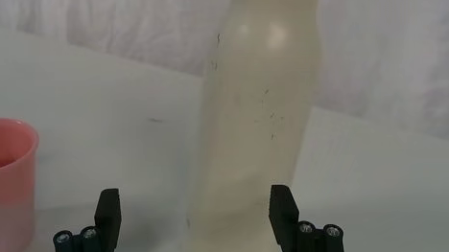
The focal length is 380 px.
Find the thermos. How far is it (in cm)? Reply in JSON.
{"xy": [259, 100], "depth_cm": 20.2}
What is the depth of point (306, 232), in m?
0.148
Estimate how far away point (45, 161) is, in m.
0.372
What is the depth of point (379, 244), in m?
0.305
